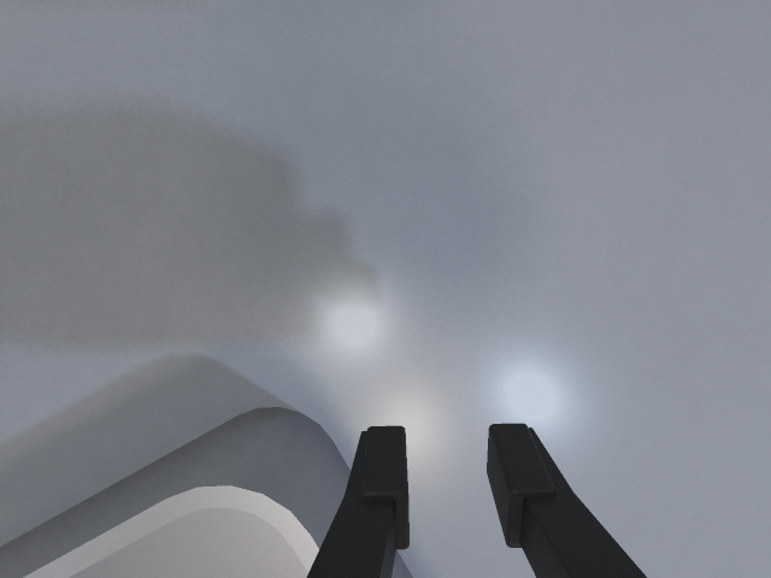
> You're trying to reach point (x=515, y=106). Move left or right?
right
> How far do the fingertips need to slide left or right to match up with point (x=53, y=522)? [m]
left 0.131
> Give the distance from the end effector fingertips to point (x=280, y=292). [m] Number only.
0.094
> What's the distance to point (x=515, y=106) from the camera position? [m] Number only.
0.169
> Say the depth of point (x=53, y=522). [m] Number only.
0.169
